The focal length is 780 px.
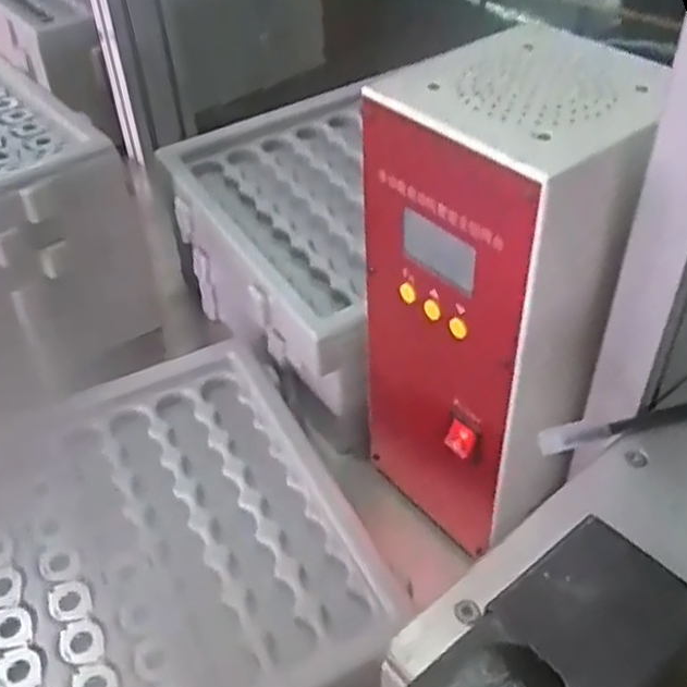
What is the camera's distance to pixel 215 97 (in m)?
1.192

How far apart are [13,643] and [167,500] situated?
0.415ft

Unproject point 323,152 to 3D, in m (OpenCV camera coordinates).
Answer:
(-0.018, -0.174, 0.709)

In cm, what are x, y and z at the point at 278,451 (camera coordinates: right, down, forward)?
(-4.7, 7.7, 55.8)

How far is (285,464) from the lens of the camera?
0.547m

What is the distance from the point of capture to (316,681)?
422 millimetres

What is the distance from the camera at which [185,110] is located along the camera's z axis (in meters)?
1.191

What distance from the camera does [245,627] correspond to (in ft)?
1.517

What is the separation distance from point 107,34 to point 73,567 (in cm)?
69.6

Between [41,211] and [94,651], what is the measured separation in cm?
32.1

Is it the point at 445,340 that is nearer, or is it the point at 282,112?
the point at 445,340

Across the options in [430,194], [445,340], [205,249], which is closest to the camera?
[430,194]

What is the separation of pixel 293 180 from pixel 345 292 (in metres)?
0.160

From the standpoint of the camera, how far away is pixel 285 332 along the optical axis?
598 millimetres

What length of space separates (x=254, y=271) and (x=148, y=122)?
2.203ft

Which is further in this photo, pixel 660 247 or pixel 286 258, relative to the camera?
pixel 286 258

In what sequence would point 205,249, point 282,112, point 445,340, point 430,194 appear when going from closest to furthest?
point 430,194
point 445,340
point 205,249
point 282,112

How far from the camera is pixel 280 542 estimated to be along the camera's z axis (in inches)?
19.82

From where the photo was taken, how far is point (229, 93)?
3.935 feet

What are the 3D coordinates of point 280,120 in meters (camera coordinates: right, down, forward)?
(-0.061, -0.214, 0.744)

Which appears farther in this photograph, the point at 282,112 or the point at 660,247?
the point at 282,112

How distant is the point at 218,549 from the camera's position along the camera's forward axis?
50.2cm

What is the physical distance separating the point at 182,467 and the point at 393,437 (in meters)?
0.152
